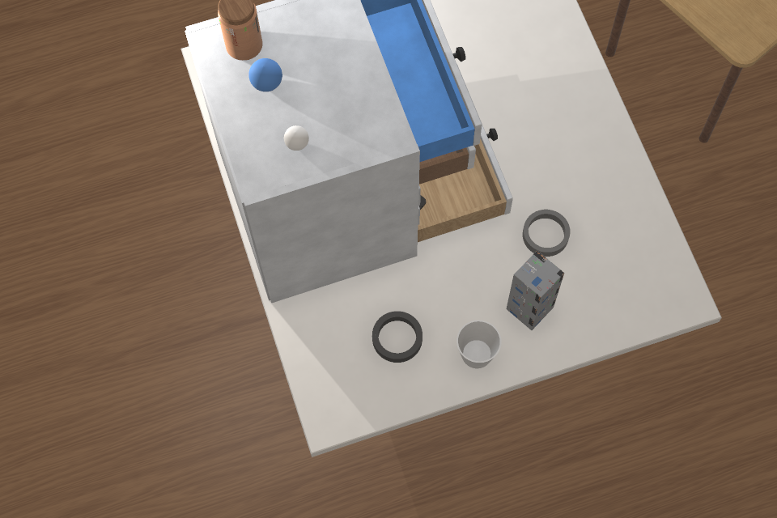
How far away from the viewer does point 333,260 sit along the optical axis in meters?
2.59

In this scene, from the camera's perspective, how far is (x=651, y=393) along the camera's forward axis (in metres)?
3.53

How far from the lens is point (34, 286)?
3.67 metres

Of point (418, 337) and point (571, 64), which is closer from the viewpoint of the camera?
point (418, 337)

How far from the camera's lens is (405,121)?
7.523 feet

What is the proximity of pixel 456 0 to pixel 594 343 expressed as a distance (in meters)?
0.84

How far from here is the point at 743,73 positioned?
389.1 centimetres

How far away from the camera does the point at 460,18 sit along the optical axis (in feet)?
9.62

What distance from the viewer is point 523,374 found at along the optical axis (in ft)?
8.62

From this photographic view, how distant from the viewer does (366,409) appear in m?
2.60

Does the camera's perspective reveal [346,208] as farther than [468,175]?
No

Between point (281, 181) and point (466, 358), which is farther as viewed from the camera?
point (466, 358)

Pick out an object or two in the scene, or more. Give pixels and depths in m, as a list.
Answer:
- cup [478,343]: 2.646 m
- ball [296,137]: 2.238 m

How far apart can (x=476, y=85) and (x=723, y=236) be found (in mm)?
1161

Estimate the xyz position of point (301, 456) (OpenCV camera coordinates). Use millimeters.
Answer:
(-229, 519, 3480)

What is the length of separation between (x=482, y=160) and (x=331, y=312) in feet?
1.46

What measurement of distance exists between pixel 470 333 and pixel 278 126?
613 millimetres

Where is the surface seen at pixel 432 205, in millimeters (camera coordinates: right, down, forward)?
(92, -112, 2745)
